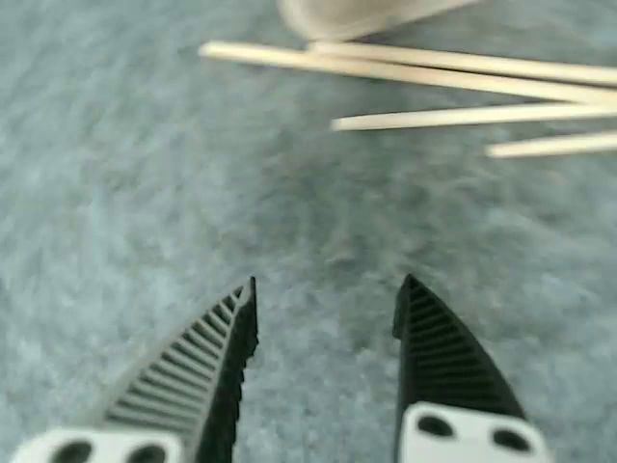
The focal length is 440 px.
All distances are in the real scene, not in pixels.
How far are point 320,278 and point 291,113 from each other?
5.8cm

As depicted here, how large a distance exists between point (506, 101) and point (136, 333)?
0.151 m

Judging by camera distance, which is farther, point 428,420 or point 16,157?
point 16,157

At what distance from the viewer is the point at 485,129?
0.485 ft

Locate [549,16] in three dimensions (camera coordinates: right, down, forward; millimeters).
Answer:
(80, -69, 141)

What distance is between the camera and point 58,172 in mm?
150

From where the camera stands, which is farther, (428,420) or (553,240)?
(553,240)

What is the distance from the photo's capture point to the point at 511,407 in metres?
0.081

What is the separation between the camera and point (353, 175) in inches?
5.91

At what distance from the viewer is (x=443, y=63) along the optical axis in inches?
5.69

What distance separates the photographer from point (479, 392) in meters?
0.084

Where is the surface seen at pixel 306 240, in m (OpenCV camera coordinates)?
(0.002, 0.003, 0.153)

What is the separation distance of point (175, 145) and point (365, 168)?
2.57 inches

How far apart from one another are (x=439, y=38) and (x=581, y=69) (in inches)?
1.90

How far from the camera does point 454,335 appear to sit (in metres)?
0.101

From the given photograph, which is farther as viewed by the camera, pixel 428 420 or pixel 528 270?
pixel 528 270

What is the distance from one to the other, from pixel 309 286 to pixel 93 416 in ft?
0.286

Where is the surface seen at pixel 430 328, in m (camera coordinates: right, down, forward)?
(0.031, 0.023, 0.105)

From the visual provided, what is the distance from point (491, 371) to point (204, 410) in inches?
2.26

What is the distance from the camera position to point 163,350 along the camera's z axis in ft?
0.317

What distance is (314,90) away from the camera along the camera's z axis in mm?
147
